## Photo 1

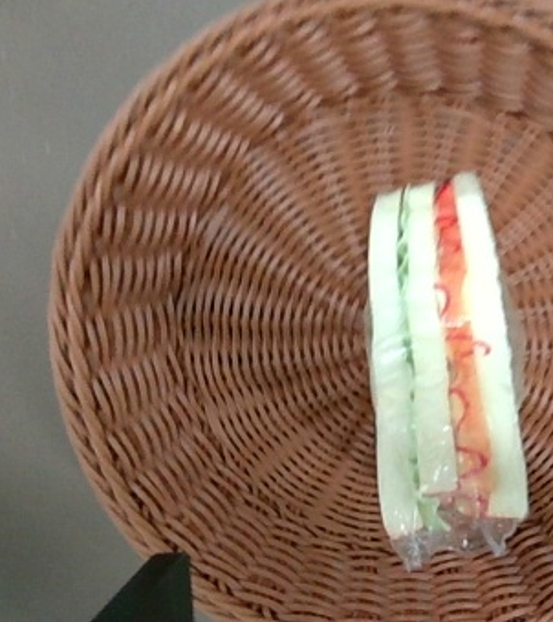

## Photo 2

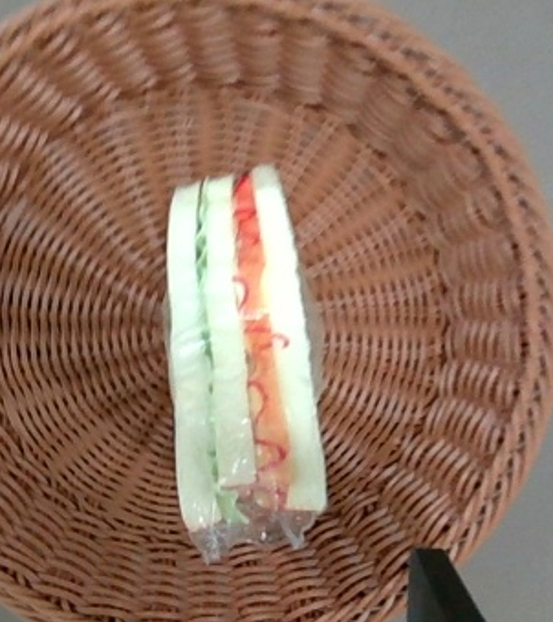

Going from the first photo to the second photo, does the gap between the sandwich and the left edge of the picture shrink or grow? shrink
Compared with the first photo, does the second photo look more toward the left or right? right
